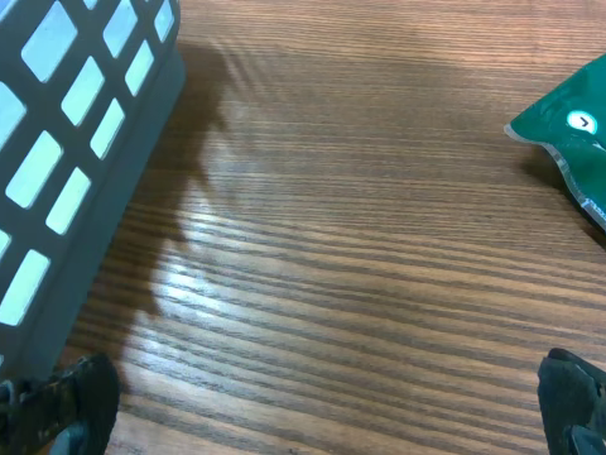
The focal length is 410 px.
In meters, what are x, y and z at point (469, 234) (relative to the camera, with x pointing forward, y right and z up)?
(0.199, 0.083, -0.003)

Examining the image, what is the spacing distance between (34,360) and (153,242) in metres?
0.07

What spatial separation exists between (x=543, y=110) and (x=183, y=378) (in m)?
0.22

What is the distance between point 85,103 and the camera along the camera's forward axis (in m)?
0.17

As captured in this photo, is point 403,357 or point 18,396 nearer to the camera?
point 18,396

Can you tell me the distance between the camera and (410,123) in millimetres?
232

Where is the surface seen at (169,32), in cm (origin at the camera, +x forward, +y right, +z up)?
(22.0, -7.0, 10.3)

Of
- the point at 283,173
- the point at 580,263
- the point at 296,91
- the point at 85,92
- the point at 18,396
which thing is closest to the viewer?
the point at 18,396

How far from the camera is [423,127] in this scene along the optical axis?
0.23m

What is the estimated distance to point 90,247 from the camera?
19.9 cm

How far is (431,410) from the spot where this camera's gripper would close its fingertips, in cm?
9.8

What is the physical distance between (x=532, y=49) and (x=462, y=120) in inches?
2.94

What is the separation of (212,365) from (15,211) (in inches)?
3.88

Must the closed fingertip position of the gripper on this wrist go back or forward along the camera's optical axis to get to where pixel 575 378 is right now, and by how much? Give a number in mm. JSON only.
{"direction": "back", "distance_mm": 18}

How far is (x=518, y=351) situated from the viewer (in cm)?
17.3

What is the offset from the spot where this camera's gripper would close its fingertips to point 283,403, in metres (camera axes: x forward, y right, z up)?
(0.082, -0.014, -0.042)

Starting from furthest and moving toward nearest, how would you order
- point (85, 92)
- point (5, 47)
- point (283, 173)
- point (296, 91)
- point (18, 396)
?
point (296, 91) > point (283, 173) > point (85, 92) > point (5, 47) > point (18, 396)

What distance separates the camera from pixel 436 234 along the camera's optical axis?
20.1cm

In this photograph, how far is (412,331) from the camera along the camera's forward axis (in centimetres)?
18.3

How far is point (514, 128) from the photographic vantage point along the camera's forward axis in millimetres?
191

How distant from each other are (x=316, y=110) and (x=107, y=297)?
152 millimetres

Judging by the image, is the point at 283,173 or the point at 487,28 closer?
the point at 283,173

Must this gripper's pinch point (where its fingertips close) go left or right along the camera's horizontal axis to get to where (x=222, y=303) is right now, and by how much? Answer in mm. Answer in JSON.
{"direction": "left", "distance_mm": 44}

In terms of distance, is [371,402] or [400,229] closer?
[371,402]

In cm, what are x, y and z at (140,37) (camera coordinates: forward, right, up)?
(19.4, -7.5, 8.8)

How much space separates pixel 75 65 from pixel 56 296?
95mm

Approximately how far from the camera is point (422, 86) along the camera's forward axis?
0.798ft
